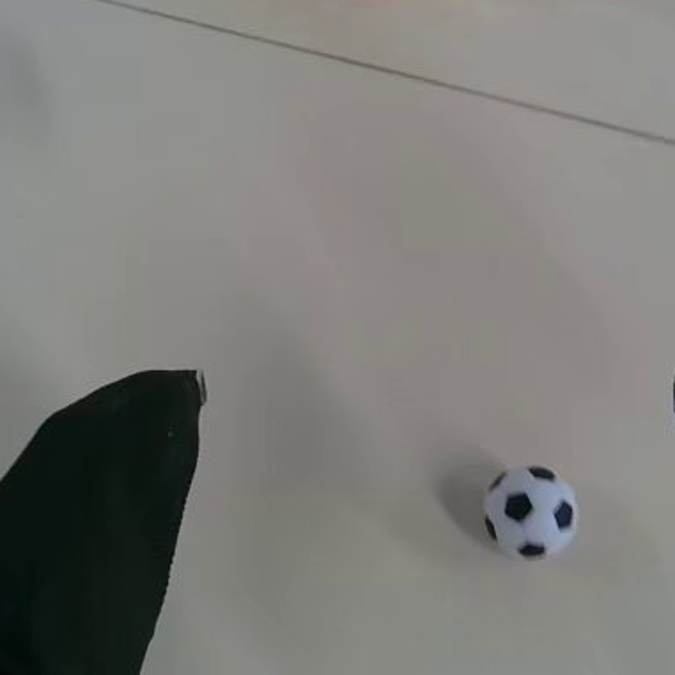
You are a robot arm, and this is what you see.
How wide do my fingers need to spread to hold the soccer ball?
~0.9 inches
